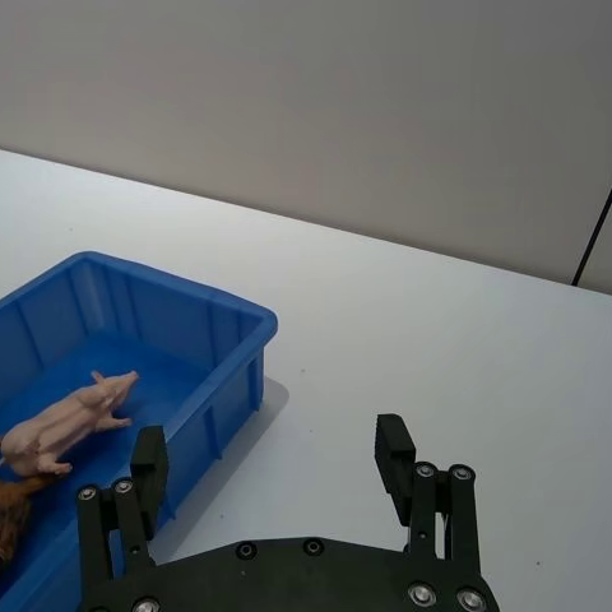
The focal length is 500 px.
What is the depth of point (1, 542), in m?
0.25
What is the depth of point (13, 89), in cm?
70.2
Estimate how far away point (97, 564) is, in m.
0.12
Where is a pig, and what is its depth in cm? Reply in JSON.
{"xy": [33, 445], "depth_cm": 28.3}
